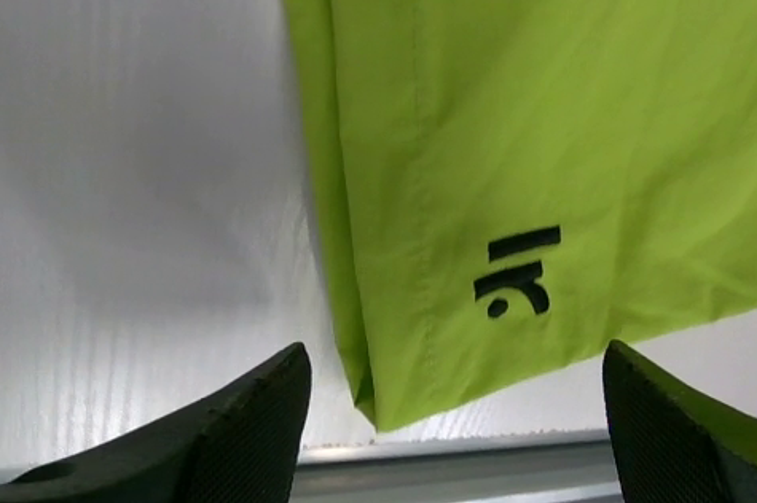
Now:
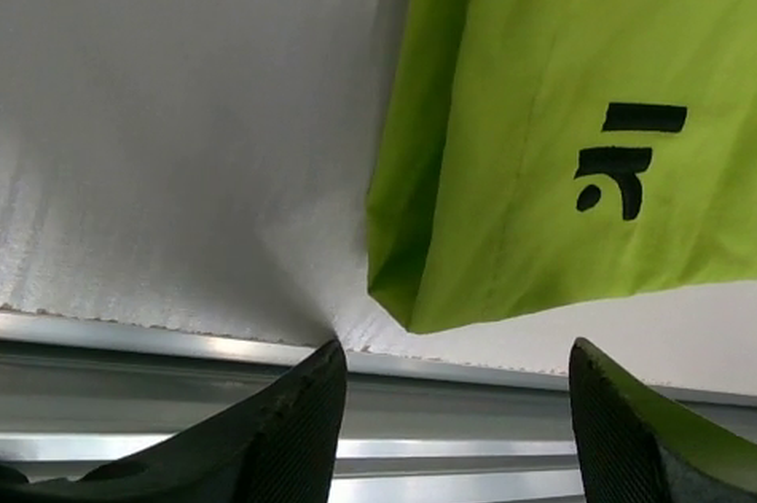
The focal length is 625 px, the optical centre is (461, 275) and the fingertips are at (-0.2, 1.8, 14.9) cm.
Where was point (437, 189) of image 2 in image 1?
[366, 336]
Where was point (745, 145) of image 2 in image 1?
[627, 234]
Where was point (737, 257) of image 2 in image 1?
[651, 317]
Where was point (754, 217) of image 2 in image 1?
[652, 286]
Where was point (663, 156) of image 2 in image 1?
[553, 262]
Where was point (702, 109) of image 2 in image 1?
[574, 221]
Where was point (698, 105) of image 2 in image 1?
[570, 220]
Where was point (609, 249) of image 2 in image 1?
[530, 338]
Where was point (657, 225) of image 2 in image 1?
[569, 310]
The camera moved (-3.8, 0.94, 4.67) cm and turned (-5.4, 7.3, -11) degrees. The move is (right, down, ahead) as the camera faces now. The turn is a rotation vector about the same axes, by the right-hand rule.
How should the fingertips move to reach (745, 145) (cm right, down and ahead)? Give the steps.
Same point in image 1: (627, 234)
Lens distortion: small
Without the rotation = (627, 234) rotated by (5.4, -7.3, 11) degrees = (556, 201)
Parallax in x = 556 − 745 = -189 px
Pixels from centre = 556 − 461 = 95 px
Depth = (focal length × move right − pixels from centre × move ahead) / parallax = (625 × (-3.8) − 95 × 4.67) / (-189) = (-2375 − 443.65) / (-189) = -2818.65 / (-189) = 14.9 cm
Right of the camera = (x − centre x) × depth / focal length = (745 − 461) × 14.9 / 625 = 6.8 cm
Down from the camera = (y − centre y) × depth / focal length = (145 − 275) × 14.9 / 625 = -3.1 cm
From the fingertips = (right, down, depth) − fingertips = (6.8, -3.1, 14.9) − (-0.2, 1.8, 14.9) = (7.0, -4.9, 0.0) cm
Would closing now pinch that exact spot? no
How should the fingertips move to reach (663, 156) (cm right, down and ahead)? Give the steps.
Same point in image 1: (553, 262)
Lens distortion: small
Without the rotation = (553, 262) rotated by (5.4, -7.3, 11) degrees = (480, 214)
Parallax in x = 480 − 663 = -183 px
Pixels from centre = 480 − 461 = 19 px
Depth = (focal length × move right − pixels from centre × move ahead) / parallax = (625 × (-3.8) − 19 × 4.67) / (-183) = (-2375 − 88.73) / (-183) = -2463.73 / (-183) = 13.5 cm
Right of the camera = (x − centre x) × depth / focal length = (663 − 461) × 13.5 / 625 = 4.4 cm
Down from the camera = (y − centre y) × depth / focal length = (156 − 275) × 13.5 / 625 = -2.6 cm
From the fingertips = (right, down, depth) − fingertips = (4.4, -2.6, 13.5) − (-0.2, 1.8, 14.9) = (4.6, -4.4, -1.4) cm
Would closing now pinch that exact spot? no
